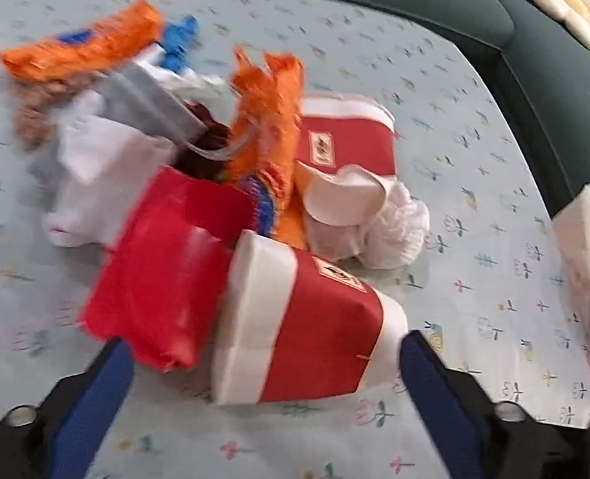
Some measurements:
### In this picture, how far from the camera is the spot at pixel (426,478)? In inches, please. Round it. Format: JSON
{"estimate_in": 7}

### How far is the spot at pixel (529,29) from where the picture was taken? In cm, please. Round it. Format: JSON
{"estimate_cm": 79}

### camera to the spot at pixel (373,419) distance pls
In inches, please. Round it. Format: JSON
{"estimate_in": 8}

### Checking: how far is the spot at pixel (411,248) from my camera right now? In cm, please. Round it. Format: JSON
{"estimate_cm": 23}

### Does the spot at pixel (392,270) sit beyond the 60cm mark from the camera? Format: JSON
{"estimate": false}

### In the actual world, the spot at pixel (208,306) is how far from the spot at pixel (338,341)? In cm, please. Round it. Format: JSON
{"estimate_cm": 6}

